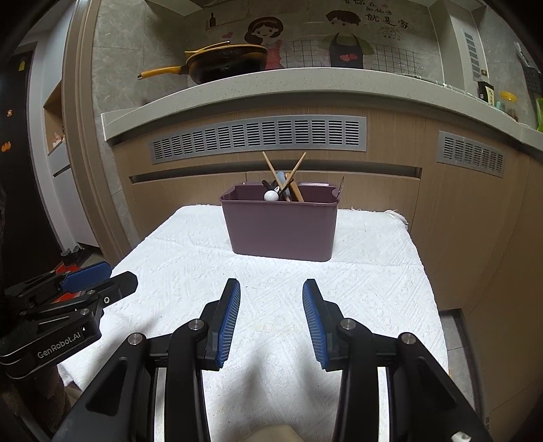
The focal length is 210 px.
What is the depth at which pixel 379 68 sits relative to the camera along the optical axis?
66.7 cm

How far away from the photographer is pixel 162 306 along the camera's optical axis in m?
0.27

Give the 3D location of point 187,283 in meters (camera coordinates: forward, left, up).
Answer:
(0.316, 0.136, -0.086)

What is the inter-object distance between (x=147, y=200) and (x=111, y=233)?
186 millimetres

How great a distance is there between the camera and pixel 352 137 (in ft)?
1.33

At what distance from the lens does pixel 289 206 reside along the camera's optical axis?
302 millimetres

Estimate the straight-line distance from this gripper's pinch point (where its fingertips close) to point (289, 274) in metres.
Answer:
0.20

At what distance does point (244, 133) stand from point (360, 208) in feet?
1.10

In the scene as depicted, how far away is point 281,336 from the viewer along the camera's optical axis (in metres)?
0.23

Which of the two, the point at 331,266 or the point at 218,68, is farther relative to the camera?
the point at 218,68

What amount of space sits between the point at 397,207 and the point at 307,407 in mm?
481

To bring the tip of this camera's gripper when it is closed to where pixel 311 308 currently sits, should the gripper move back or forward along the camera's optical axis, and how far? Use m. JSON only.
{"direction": "back", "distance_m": 0.032}

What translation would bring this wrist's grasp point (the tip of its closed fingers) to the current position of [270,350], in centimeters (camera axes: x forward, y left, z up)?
(8.3, 0.1, -10.0)

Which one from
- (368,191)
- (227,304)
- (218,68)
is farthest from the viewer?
(218,68)

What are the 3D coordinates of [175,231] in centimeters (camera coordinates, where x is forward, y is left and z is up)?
(47.1, 23.1, -0.1)

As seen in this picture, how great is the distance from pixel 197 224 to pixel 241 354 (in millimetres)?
356

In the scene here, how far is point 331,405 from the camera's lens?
0.14m

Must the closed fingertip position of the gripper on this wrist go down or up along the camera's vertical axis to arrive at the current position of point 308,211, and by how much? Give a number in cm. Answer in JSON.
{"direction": "up", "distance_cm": 6.4}

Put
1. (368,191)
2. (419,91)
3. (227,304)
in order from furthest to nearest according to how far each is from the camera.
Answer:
(368,191)
(419,91)
(227,304)

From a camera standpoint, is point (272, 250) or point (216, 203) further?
point (216, 203)

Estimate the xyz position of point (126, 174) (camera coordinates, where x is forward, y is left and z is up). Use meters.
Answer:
(0.600, 0.515, 0.199)

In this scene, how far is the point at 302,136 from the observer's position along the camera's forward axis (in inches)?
17.07

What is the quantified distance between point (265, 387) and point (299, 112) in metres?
0.49

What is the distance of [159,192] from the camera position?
0.60 metres

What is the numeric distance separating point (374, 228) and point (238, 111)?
0.41 meters

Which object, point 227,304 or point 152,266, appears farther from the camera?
point 152,266

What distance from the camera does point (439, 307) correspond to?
0.58 metres
